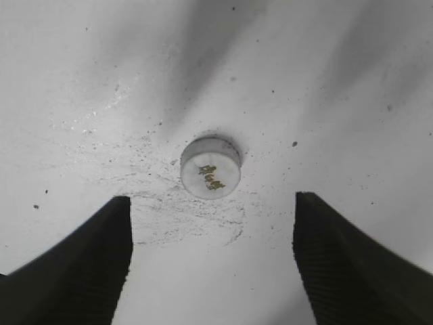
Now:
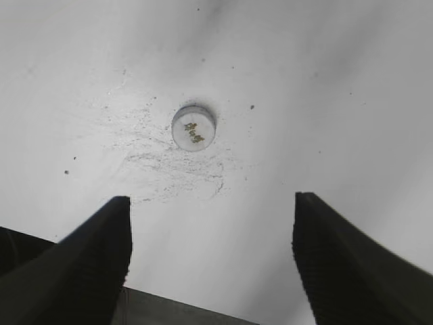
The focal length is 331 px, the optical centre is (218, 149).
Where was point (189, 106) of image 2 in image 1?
[207, 138]
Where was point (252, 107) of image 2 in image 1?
[294, 143]
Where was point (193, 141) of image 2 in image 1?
[209, 187]
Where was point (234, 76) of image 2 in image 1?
[275, 103]
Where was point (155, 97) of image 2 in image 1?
[160, 123]
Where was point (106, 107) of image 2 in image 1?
[90, 131]
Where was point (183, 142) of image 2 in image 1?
[196, 188]
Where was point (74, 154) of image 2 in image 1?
[46, 186]
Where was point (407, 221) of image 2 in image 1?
out of view
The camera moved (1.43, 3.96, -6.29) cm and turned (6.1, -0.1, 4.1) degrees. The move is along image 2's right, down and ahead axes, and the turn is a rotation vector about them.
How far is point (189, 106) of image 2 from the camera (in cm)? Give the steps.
Same point in image 1: (207, 138)
Lens distortion: small
Corrected for the turn = (207, 138) rotated by (-6.1, 0.1, -4.1) degrees = (208, 174)
Shift in y = 174 - 106 = 68 px
Pixels from centre = 174 - 149 = 25 px
Depth = (focal length × move down - pixels from centre × move ahead) / shift = (331 × 3.96 - 25 × (-6.29)) / 68 = (1310.76 - (-157.25)) / 68 = 1468.01 / 68 = 21.6 cm
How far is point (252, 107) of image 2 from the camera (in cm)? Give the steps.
Same point in image 1: (294, 143)
Lens distortion: small
Corrected for the turn = (294, 143) rotated by (-6.1, 0.1, -4.1) degrees = (295, 173)
Shift in y = 173 - 107 = 66 px
Pixels from centre = 173 - 149 = 24 px
Depth = (focal length × move down - pixels from centre × move ahead) / shift = (331 × 3.96 - 24 × (-6.29)) / 66 = (1310.76 - (-150.96)) / 66 = 1461.72 / 66 = 22.1 cm
